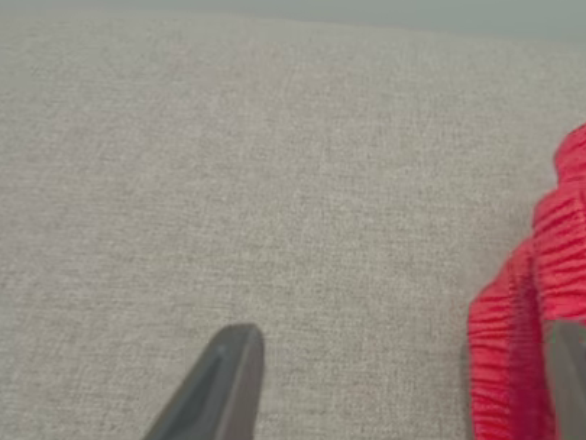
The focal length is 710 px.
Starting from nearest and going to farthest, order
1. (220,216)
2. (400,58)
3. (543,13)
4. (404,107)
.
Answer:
1. (220,216)
2. (404,107)
3. (400,58)
4. (543,13)

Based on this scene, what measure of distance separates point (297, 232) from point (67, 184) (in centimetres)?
8.2

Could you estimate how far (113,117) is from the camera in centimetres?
29.4

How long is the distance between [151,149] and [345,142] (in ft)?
0.231

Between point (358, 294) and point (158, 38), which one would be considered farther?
point (158, 38)

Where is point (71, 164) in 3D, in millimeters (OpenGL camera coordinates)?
(-76, 19, -268)

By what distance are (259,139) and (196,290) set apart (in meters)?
0.085

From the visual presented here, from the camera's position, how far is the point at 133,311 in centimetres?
20.7

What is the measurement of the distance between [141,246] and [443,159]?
112mm

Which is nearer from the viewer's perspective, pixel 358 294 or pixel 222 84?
pixel 358 294

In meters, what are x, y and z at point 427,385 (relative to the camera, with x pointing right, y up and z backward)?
(0.035, -0.043, -0.180)

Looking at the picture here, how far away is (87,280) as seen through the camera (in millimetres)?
217

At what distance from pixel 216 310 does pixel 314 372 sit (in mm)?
36

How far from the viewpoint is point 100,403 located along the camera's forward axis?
0.599 feet

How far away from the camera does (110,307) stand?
8.19 inches

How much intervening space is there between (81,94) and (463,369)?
203mm

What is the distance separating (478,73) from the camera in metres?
0.335

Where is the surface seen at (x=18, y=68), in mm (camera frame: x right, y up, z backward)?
(-116, 64, -336)

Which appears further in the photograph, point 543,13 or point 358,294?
point 543,13

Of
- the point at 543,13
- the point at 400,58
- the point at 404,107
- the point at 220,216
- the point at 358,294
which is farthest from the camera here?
the point at 543,13

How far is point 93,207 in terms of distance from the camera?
245 mm

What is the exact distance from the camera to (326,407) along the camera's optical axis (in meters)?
0.177

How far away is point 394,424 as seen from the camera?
0.171 meters
